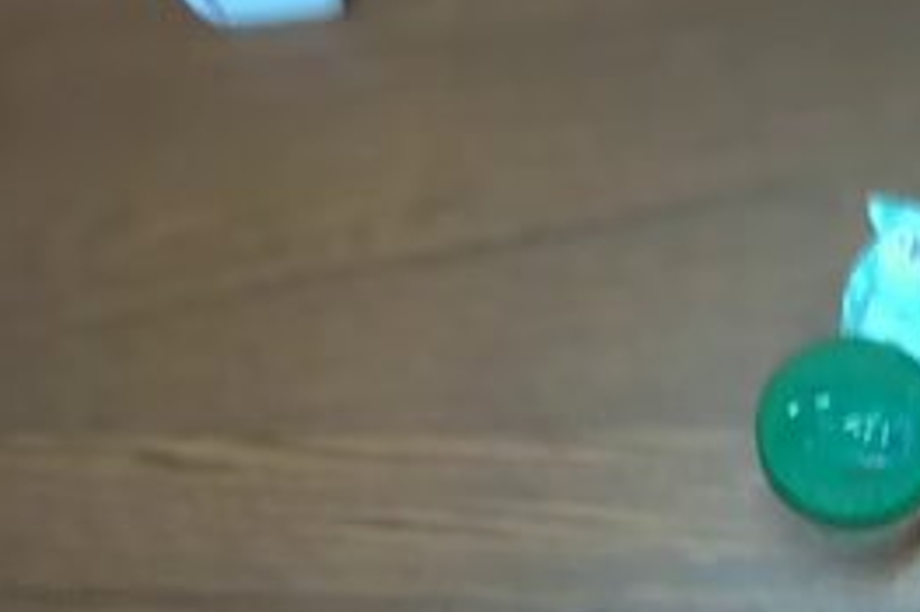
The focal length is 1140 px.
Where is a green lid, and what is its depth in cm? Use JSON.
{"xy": [851, 428], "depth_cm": 38.8}
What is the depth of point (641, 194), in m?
0.525
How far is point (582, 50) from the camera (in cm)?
55.5
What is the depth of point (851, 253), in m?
0.492
